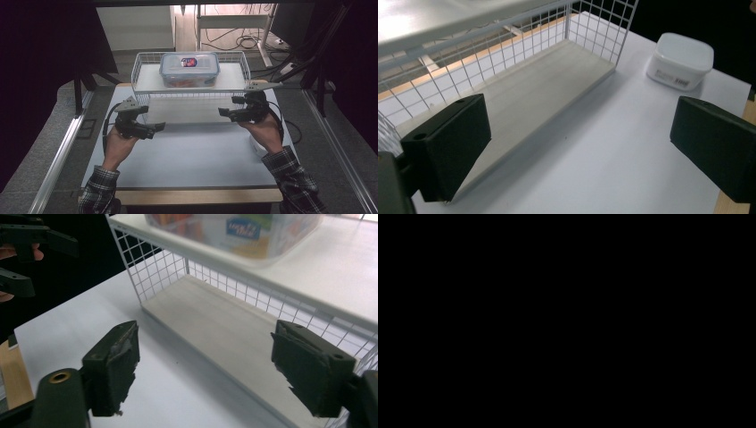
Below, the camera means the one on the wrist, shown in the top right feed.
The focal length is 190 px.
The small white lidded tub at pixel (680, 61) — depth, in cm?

38.2 cm

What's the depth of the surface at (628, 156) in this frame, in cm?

30.4 cm

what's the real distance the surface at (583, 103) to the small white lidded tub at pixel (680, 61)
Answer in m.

0.212 m

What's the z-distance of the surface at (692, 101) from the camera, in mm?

82 mm

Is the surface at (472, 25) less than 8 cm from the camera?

nope

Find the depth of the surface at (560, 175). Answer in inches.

10.8 in

